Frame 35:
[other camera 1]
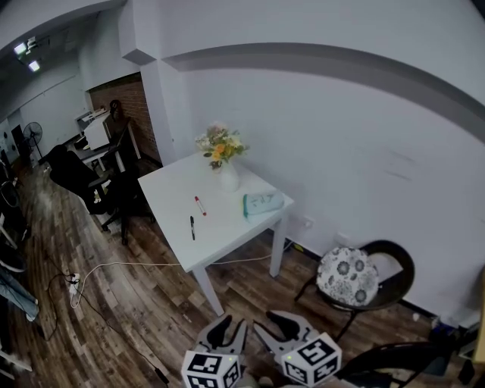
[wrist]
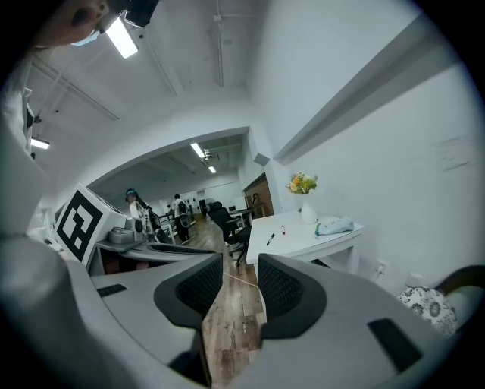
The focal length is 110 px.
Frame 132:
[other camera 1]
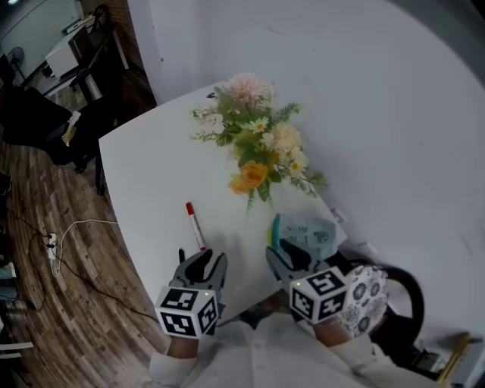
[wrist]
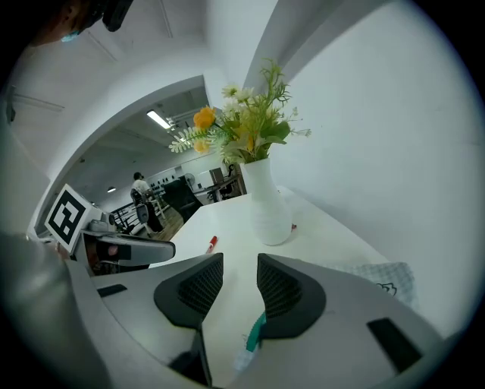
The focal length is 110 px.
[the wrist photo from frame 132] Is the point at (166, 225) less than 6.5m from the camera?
Yes
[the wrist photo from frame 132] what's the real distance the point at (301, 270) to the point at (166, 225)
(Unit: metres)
3.87m
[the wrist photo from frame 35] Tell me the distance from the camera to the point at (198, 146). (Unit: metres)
3.45m
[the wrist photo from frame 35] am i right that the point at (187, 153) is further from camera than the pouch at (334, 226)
Yes
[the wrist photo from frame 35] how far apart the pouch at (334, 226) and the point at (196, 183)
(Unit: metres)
5.11m
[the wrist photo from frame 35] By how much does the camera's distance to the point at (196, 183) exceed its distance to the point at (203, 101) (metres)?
3.20m
